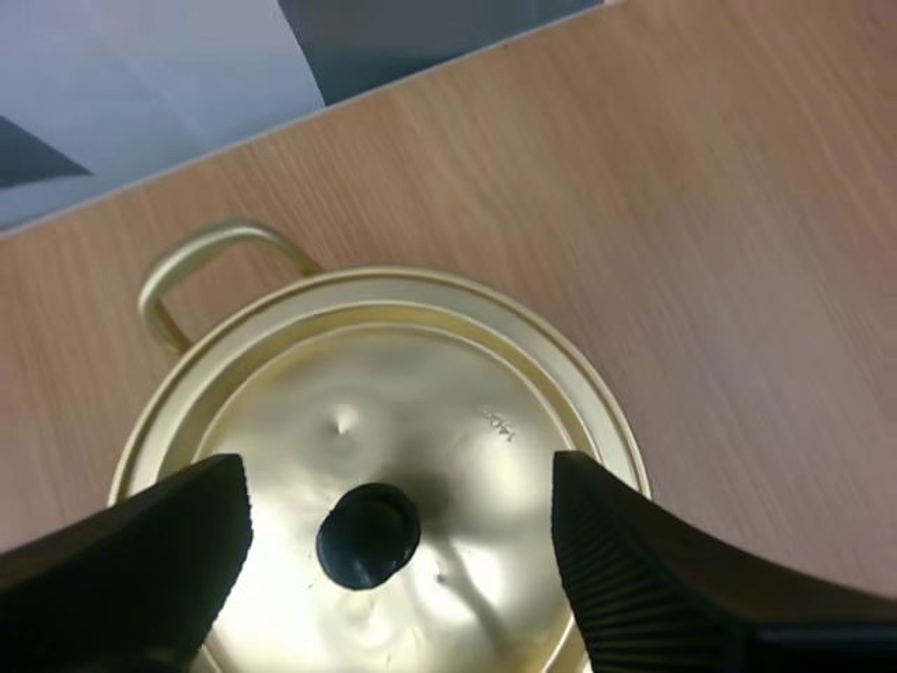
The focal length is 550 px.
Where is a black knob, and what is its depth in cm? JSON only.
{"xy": [369, 536], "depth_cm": 14.6}
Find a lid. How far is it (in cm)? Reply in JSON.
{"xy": [412, 382], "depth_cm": 18.3}
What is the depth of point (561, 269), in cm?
25.7
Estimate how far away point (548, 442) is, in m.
0.180
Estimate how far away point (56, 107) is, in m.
0.263
